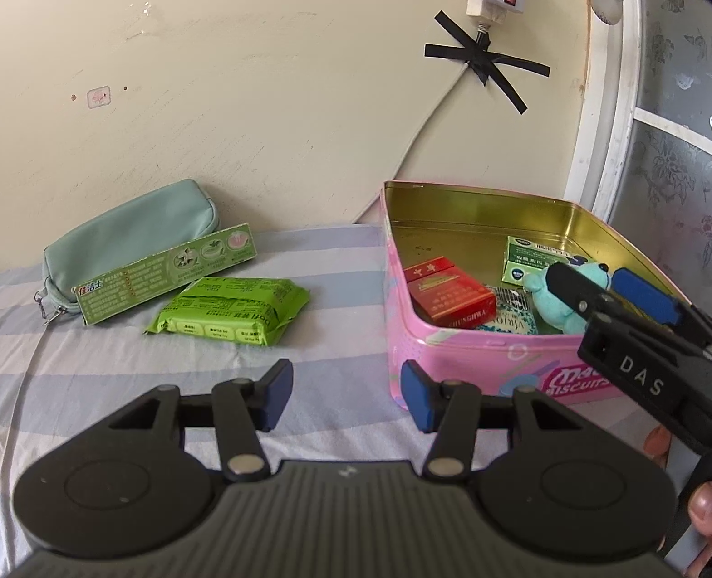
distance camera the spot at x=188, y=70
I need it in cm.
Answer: Roughly 29.5 centimeters.
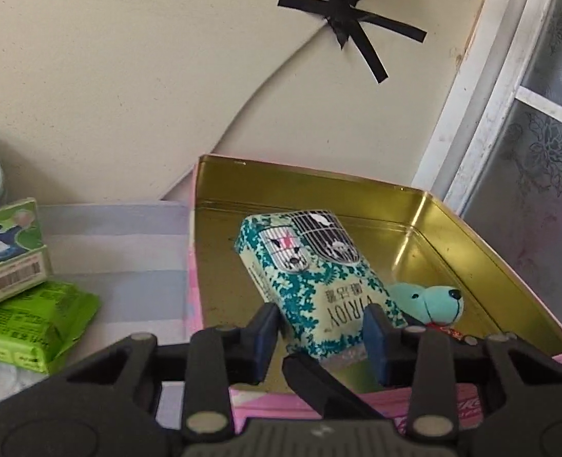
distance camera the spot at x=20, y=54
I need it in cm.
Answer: Roughly 27.3 centimeters.
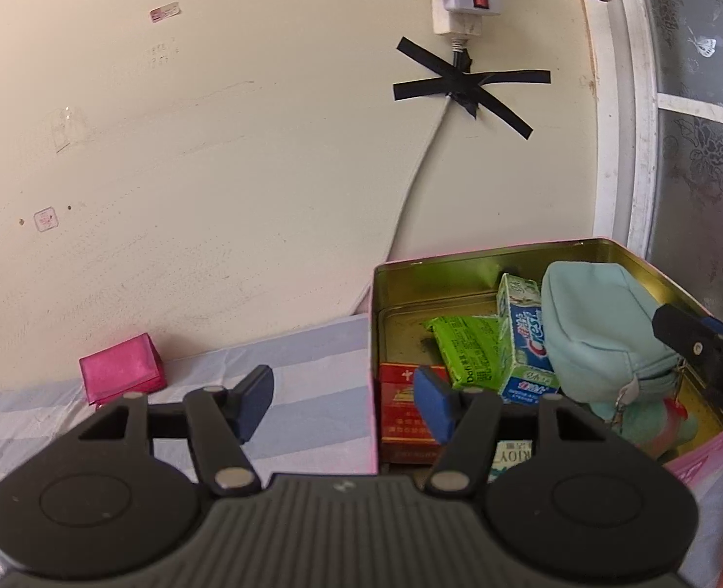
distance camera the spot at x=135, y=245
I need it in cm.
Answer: Roughly 33.7 centimeters.
